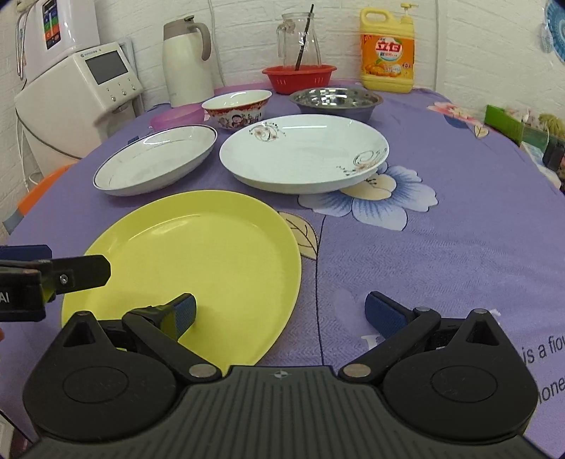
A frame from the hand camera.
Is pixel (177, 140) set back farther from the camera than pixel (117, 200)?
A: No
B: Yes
B
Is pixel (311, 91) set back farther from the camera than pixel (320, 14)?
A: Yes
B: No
B
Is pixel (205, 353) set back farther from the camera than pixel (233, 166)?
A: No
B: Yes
A
